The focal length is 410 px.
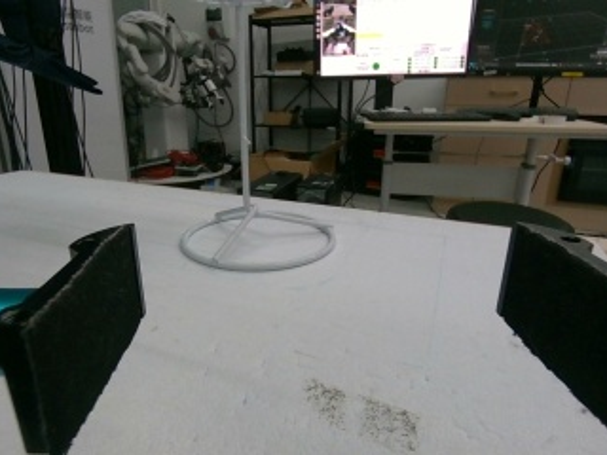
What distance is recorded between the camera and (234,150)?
10.285ft

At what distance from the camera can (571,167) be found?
2311 mm

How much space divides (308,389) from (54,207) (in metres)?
0.405

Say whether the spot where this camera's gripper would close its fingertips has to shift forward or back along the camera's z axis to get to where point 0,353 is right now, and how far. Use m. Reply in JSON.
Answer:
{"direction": "back", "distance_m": 0.059}

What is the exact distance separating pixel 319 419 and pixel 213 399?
0.157 ft

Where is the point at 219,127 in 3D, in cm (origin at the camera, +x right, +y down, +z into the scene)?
(-64.4, -75.5, 309.0)

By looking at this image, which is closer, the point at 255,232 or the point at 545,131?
the point at 255,232

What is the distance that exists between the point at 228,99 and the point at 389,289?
2.994 m

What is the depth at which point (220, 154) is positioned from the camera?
2816mm

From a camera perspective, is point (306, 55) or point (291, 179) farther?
point (306, 55)

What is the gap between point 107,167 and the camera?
6.354 ft

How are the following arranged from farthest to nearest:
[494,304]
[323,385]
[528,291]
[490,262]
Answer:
[490,262] > [494,304] > [323,385] > [528,291]

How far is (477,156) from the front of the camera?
245.8cm

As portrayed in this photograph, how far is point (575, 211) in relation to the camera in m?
2.333

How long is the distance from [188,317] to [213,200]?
0.266m

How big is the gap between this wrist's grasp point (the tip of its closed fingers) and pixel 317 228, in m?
0.288

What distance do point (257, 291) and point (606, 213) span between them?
101.75 inches

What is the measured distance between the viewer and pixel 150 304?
258mm

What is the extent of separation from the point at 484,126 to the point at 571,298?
1443 millimetres

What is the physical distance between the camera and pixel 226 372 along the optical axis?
199 mm

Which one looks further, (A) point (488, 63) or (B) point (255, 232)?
(A) point (488, 63)

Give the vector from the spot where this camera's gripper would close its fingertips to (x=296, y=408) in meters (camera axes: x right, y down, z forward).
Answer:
(-0.004, 0.072, 0.066)

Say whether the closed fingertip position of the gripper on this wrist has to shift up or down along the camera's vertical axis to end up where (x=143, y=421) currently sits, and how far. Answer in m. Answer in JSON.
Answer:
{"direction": "down", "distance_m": 0.075}

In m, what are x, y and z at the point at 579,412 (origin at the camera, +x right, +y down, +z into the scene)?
(0.117, 0.079, 0.183)

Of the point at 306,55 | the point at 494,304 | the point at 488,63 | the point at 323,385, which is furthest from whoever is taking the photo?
the point at 306,55

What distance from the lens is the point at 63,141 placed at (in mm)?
1060

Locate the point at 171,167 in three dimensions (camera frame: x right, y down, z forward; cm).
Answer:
(-84.6, -38.2, 258.6)
